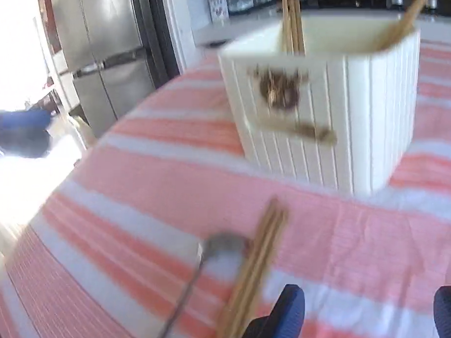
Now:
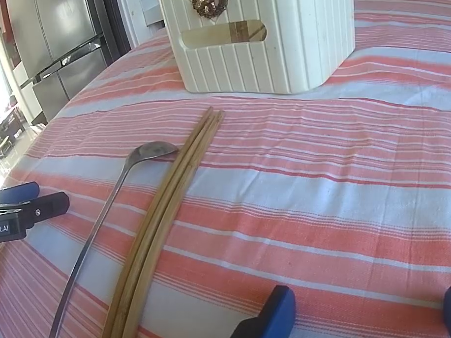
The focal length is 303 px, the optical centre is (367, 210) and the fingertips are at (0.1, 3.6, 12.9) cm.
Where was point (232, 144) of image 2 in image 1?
[303, 249]
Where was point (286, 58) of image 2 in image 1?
[354, 163]
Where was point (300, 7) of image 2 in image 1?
[372, 123]
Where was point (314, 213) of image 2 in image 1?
[377, 334]
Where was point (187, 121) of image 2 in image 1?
[253, 205]
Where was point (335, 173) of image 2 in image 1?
[394, 297]
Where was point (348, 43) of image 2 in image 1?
[408, 137]
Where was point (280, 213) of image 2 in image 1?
[350, 330]
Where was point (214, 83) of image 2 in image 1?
[278, 164]
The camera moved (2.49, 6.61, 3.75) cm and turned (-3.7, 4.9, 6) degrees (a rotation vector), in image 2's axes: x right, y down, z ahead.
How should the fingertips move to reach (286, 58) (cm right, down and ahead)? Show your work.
Match in image 1: (354, 163)
Lens distortion: too large to triangulate
Estimated depth ≈ 20.1 cm
Right of the camera ≈ -6.1 cm
Down from the camera ≈ -11.5 cm
From the fingertips = (right, down, depth) - fingertips = (-6.1, -11.5, 20.1) - (0.1, 3.6, 12.9) = (-6.2, -15.1, 7.2) cm
Between the fingers? no
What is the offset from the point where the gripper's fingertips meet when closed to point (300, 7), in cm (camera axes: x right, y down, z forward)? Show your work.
Match in image 1: (372, 123)
Lens distortion: too large to triangulate
Estimated depth ≈ 17.3 cm
Right of the camera ≈ -4.7 cm
Down from the camera ≈ -14.3 cm
From the fingertips = (right, down, depth) - fingertips = (-4.7, -14.3, 17.3) - (0.1, 3.6, 12.9) = (-4.8, -17.9, 4.4) cm
Between the fingers? no
